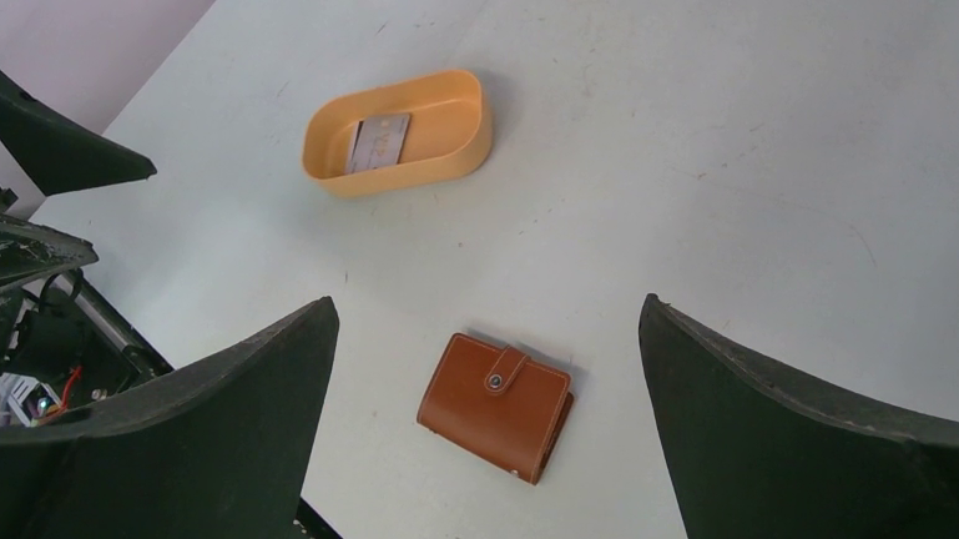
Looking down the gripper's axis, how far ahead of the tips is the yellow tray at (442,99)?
Close to 0.383 m.
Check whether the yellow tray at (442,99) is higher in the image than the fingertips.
Yes.
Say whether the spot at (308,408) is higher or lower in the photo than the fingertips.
In the photo, the spot at (308,408) appears lower than the fingertips.
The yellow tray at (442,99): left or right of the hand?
Left, I think.
